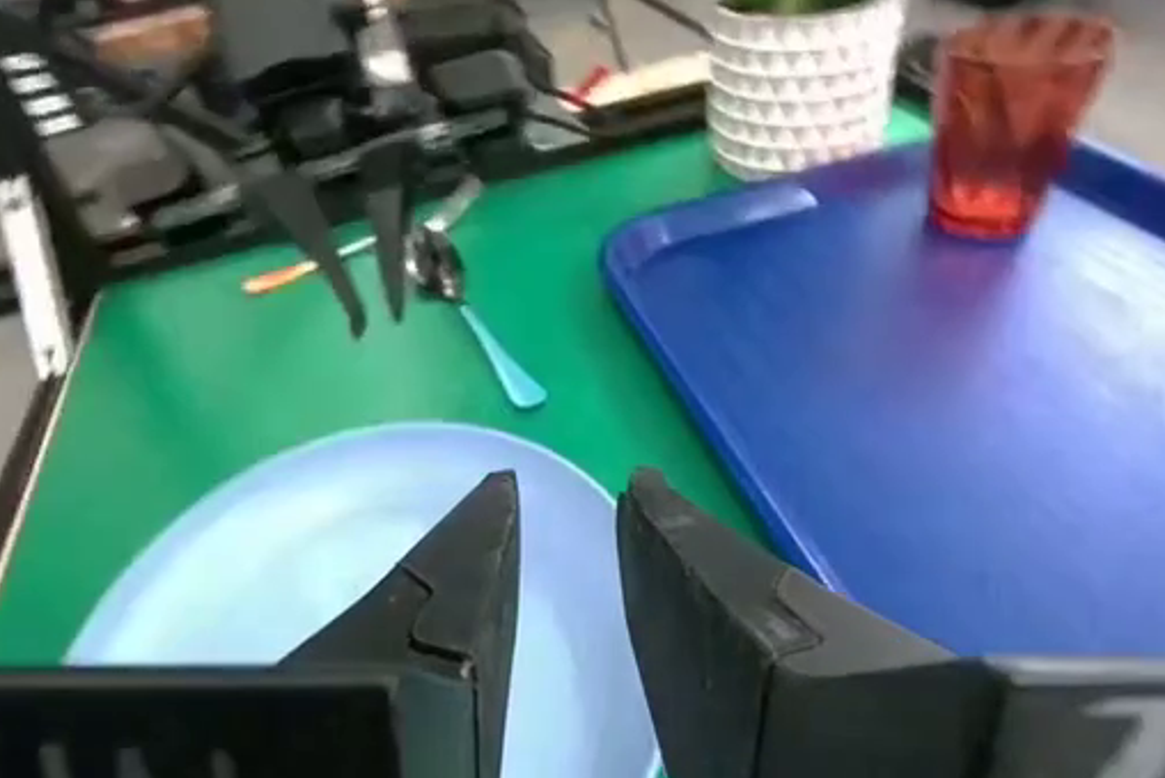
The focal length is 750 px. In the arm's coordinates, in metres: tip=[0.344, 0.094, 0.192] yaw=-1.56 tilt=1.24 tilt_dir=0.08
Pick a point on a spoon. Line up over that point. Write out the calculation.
Spoon: pixel (436, 267)
Where the gripper would land: below the image
Offset right in the image: about -0.099 m
Offset up in the image: about 0.386 m
Image right, in the arm's axes = (cos(yaw), sin(yaw)) = (cos(-1.56), sin(-1.56)) = (0.011, -1.000)
Image up, in the arm's axes = (-sin(yaw), cos(yaw)) = (1.000, 0.011)
Move = offset right * image right + offset up * image up = -0.099 * (0.011, -1.000) + 0.386 * (1.000, 0.011) = (0.385, 0.103) m
Goal = tip + move = (0.344, 0.094) + (0.385, 0.103) = (0.729, 0.197) m
Length of the move = sqrt(0.385^2 + 0.103^2) = 0.399 m
Lined up to begin with (within 0.02 m)? 0.399 >= 0.02, so no
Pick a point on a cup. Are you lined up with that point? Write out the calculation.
Cup: pixel (1023, 65)
Where the gripper would land: below the image
Offset right in the image: about 0.258 m
Offset up in the image: about 0.357 m
Image right, in the arm's axes = (cos(yaw), sin(yaw)) = (cos(-1.56), sin(-1.56)) = (0.011, -1.000)
Image up, in the arm's axes = (-sin(yaw), cos(yaw)) = (1.000, 0.011)
Move = offset right * image right + offset up * image up = 0.258 * (0.011, -1.000) + 0.357 * (1.000, 0.011) = (0.360, -0.254) m
Goal = tip + move = (0.344, 0.094) + (0.360, -0.254) = (0.704, -0.160) m
Length of the move = sqrt(0.360^2 + (-0.254)^2) = 0.441 m
Lined up (within 0.02 m)? 0.441 >= 0.02, so no
